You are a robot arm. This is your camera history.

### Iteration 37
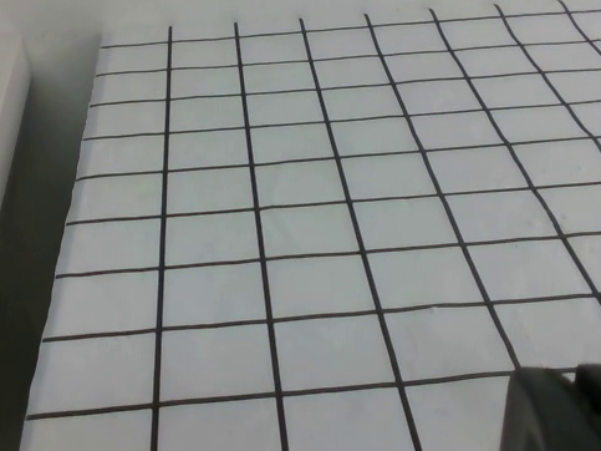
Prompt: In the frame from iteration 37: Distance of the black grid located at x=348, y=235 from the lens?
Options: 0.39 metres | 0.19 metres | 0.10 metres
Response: 0.39 metres


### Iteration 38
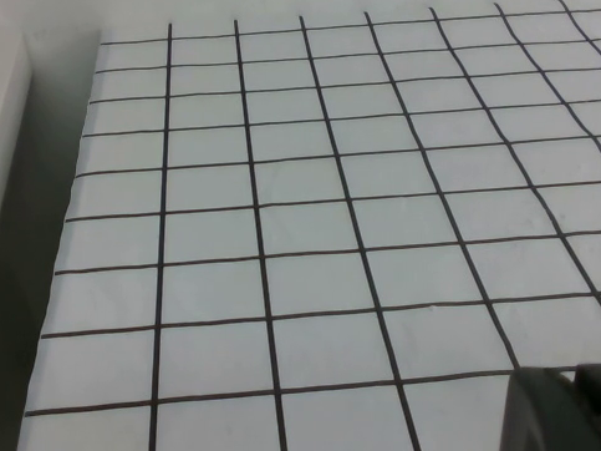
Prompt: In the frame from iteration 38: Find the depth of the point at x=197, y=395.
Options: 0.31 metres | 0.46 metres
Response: 0.31 metres

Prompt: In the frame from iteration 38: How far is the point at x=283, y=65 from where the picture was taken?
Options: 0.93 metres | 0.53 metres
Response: 0.53 metres

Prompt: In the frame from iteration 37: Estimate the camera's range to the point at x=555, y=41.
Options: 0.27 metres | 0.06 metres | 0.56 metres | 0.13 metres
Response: 0.56 metres

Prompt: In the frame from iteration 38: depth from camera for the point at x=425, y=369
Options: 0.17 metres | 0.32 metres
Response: 0.32 metres

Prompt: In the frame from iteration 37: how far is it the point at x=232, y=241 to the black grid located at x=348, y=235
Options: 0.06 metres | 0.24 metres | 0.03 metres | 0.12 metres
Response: 0.06 metres

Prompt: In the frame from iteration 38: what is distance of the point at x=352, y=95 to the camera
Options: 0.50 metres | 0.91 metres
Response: 0.50 metres

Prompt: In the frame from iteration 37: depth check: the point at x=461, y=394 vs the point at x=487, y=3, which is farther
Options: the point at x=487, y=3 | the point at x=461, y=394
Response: the point at x=487, y=3

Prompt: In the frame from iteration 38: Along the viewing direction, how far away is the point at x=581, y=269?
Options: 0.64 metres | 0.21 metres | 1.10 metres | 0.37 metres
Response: 0.37 metres

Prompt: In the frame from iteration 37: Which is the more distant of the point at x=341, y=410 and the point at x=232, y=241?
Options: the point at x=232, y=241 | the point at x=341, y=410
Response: the point at x=232, y=241

